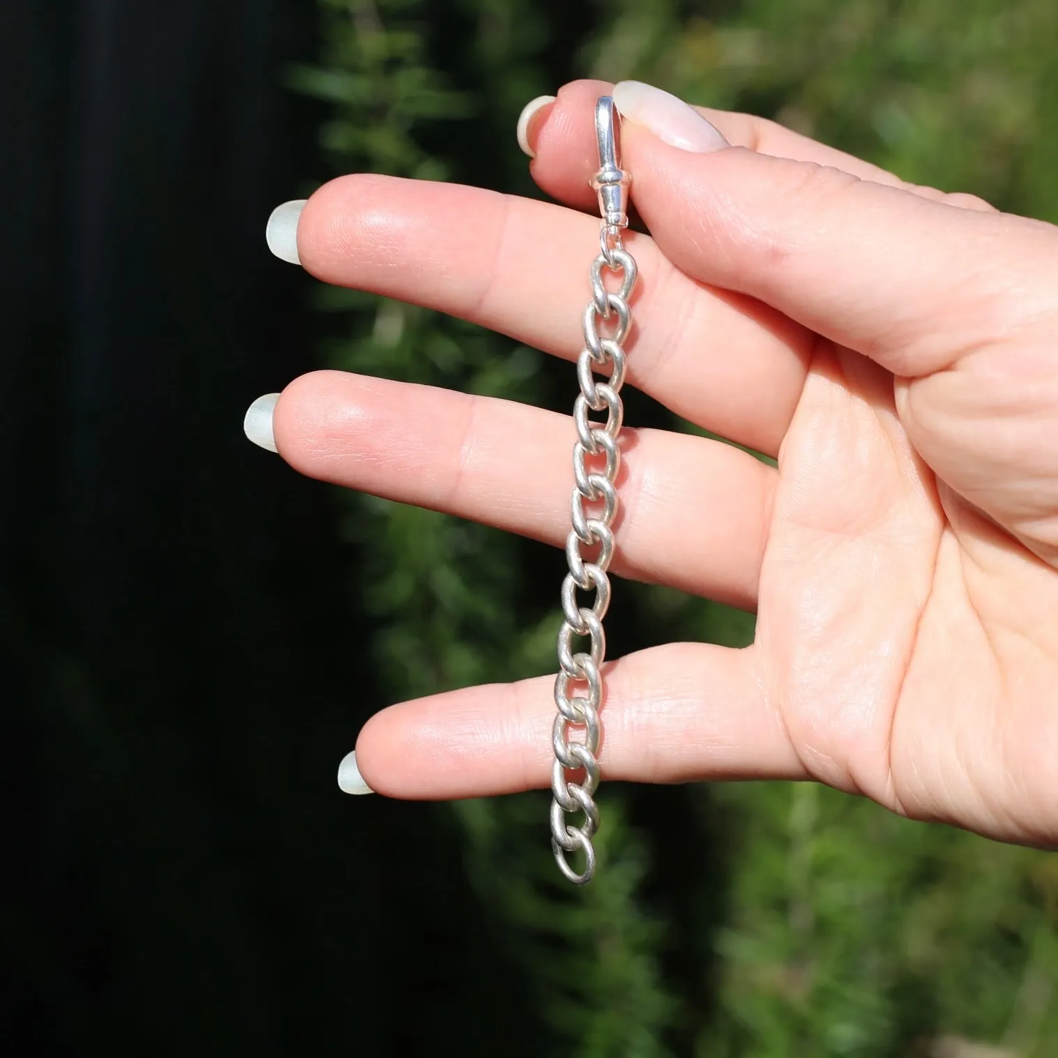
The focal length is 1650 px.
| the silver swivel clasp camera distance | 24 centimetres |
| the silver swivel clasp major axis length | 2 centimetres |
